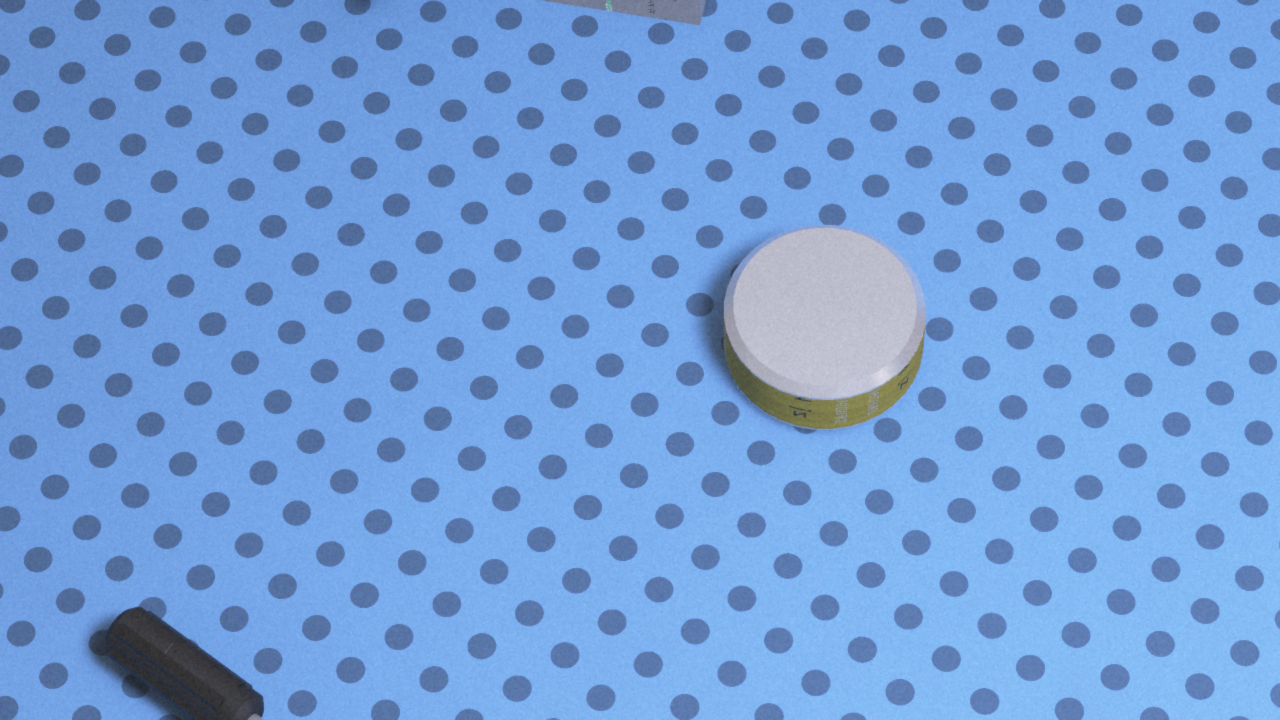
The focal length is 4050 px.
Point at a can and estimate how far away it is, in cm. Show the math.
Location: (824, 327)
Edges: (825, 225), (825, 429)
Apparent span = 429 - 225 = 204 px
Physical span ≈ 8.8 cm
Depth = focal length × physical span / apparent span = 4050 × 8.8 / 204 = 174.7 cm
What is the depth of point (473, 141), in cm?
178.5
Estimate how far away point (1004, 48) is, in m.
1.804
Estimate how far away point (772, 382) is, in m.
1.685
